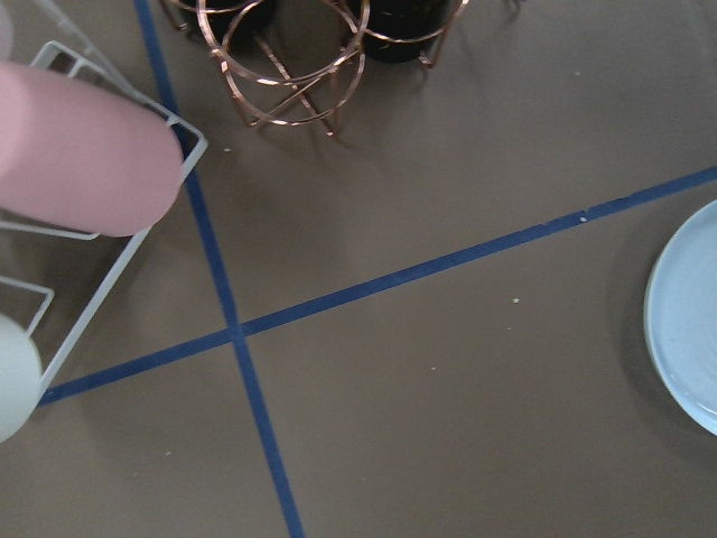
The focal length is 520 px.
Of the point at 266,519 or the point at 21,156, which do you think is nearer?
the point at 21,156

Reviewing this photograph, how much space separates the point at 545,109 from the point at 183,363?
1.054 feet

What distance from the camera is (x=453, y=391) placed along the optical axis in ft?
1.220

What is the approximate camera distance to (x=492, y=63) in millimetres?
388

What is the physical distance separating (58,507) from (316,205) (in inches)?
10.77

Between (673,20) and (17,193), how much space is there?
45.4cm

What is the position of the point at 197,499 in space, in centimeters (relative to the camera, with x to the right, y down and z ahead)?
(-11.1, 15.7, 36.0)

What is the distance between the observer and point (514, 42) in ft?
1.278

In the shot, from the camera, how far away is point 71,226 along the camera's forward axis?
0.273 meters

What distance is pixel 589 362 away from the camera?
377 millimetres

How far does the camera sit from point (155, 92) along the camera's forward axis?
1.233ft

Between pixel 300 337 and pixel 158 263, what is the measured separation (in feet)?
0.372

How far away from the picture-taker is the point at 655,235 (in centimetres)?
38.5

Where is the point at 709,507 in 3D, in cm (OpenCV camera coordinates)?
(25.4, 17.0, 37.4)

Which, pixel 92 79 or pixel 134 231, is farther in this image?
pixel 92 79

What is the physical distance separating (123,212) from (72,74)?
0.164 metres

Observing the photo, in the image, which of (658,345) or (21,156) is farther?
(658,345)

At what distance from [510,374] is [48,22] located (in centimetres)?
42.1

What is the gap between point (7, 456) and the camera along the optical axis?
0.356 metres

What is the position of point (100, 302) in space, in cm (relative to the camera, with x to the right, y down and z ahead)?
(-18.0, 2.1, 36.2)

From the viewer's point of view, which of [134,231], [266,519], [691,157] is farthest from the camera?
[691,157]

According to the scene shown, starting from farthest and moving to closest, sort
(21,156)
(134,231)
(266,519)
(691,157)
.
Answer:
(691,157) → (266,519) → (134,231) → (21,156)

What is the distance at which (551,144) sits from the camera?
0.386 meters
